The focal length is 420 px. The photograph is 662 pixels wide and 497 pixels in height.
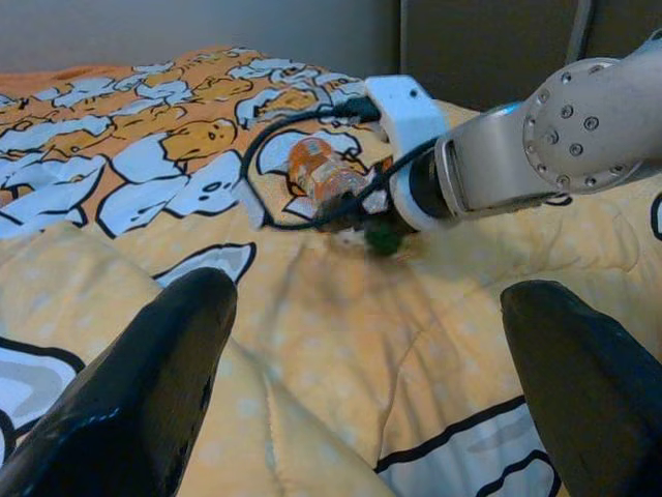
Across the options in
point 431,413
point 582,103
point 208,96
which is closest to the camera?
point 582,103

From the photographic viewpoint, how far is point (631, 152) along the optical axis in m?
0.174

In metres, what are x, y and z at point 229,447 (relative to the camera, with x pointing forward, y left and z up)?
(0.207, 0.051, -0.097)

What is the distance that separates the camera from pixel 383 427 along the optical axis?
253 mm

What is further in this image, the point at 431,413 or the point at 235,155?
the point at 235,155

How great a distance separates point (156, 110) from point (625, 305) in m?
0.752

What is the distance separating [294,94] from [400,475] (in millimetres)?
627

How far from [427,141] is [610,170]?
0.116 m

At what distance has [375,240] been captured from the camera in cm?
34.7

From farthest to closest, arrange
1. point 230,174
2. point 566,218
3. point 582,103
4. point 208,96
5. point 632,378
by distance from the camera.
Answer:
point 208,96
point 230,174
point 566,218
point 582,103
point 632,378

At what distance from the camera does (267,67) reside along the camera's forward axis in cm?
89.8

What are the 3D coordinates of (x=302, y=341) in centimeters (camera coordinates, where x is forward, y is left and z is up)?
(29.2, 2.1, -6.3)

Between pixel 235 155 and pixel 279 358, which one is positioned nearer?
pixel 279 358

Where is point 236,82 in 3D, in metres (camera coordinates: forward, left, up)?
(0.835, 0.193, 0.336)

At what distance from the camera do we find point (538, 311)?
0.087 metres

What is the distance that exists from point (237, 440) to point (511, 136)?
20.6 centimetres

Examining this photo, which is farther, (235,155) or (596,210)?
(235,155)

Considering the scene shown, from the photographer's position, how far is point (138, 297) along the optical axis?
0.282m

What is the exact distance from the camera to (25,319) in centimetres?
26.9

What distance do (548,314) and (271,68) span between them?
91.3 cm

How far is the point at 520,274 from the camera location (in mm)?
336

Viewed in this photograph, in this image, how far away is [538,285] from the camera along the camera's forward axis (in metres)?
0.093

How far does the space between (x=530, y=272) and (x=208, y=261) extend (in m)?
0.267
